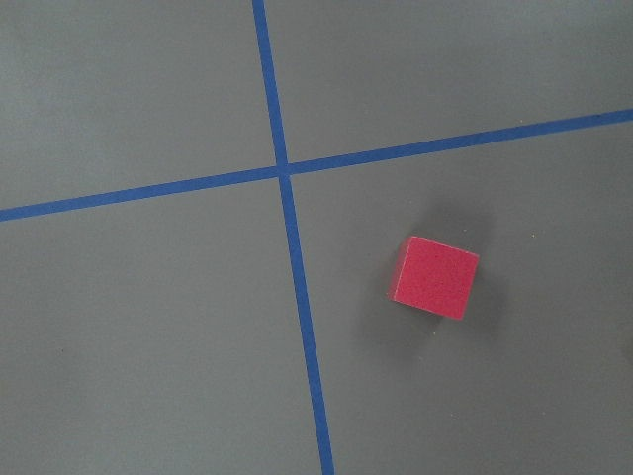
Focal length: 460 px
Query: what depth is pixel <220, 453> at
A) 15.0 in
B) 23.3 in
C) 36.2 in
Result: A
Query: Estimate the camera's range to pixel <409, 131>.
A) 15.4 in
B) 9.5 in
Result: A
Query: From the camera, how far is pixel <583, 311>?
A) 24.8 in
B) 14.8 in
Result: B
Query: Give me the range from the camera to pixel <390, 58>.
A) 2.1 in
B) 4.1 in
C) 15.6 in
D) 8.0 in
Result: C
Query: What's the camera depth reading for pixel <336, 235>?
A) 15.3 in
B) 33.1 in
Result: A
Query: Please tell me the depth of pixel <422, 198> as seen from the camera.
A) 5.7 in
B) 15.2 in
C) 3.5 in
D) 9.3 in
Result: B
